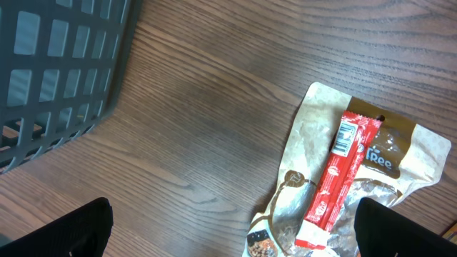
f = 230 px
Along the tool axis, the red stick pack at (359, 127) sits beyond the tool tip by 12.4 cm.
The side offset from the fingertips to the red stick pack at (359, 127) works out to 12.2 cm right.
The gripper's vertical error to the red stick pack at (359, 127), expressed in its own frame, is 2.1 cm down.
